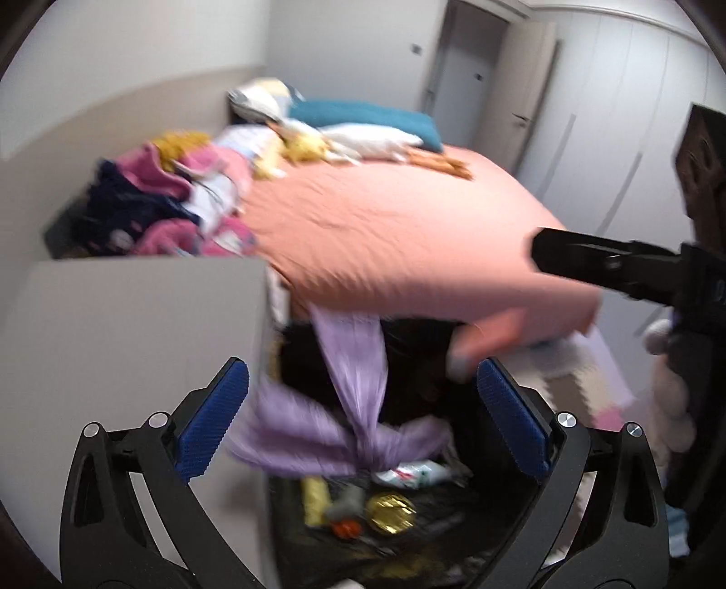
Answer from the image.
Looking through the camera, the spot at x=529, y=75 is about 164.2 cm away.
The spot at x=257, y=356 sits 24.3 cm from the camera.
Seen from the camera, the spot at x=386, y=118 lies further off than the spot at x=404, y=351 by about 112.3 cm.
